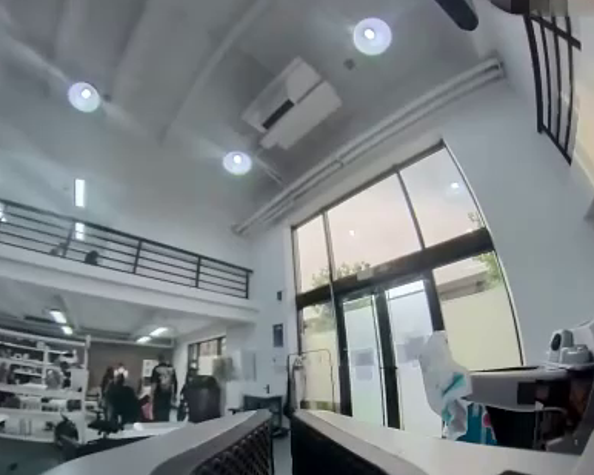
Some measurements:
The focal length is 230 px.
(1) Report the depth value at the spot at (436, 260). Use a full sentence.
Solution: The spot at (436, 260) has a depth from the camera of 305.9 centimeters.
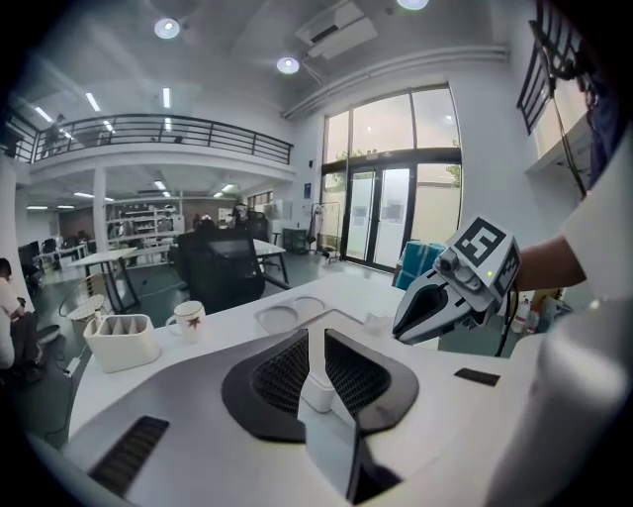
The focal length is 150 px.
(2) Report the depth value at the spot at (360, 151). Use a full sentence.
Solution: The spot at (360, 151) has a depth from the camera of 320.4 centimeters.
